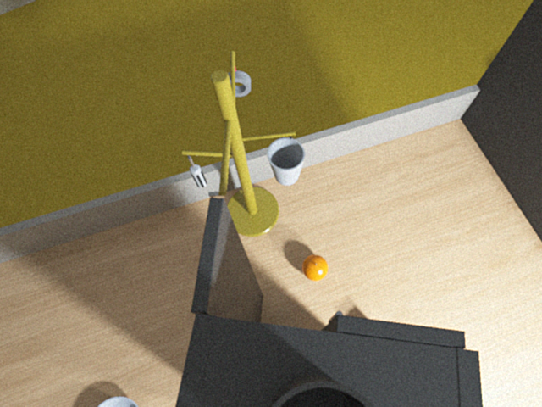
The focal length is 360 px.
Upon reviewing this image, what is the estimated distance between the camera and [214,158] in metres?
1.968

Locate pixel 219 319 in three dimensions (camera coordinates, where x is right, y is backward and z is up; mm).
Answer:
(-44, -311, -99)

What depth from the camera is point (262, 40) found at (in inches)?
90.61

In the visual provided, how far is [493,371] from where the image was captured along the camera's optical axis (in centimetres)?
79.2

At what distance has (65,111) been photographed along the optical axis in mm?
2136

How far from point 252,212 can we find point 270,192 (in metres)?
0.080

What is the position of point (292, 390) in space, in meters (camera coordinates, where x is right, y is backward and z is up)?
(0.012, -0.190, -0.099)

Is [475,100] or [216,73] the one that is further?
[475,100]

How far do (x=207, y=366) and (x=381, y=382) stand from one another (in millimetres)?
142

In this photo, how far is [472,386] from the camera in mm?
279

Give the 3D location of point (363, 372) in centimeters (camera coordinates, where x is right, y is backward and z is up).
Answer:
(7.5, -28.8, -13.7)

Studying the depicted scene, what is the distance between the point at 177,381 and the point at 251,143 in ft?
4.539

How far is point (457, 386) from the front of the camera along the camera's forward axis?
0.921 ft

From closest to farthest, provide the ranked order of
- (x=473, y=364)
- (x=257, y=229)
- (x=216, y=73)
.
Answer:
(x=473, y=364), (x=216, y=73), (x=257, y=229)

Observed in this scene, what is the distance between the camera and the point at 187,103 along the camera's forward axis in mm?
2123

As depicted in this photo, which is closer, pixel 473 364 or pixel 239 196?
pixel 473 364

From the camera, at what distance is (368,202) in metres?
0.973

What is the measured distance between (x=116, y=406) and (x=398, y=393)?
735 millimetres

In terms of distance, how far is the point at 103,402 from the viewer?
0.782 metres

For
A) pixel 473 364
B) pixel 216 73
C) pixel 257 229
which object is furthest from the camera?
pixel 257 229

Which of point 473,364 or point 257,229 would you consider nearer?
point 473,364

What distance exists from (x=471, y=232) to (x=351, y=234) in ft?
1.040

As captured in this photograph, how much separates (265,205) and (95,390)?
57.4 cm
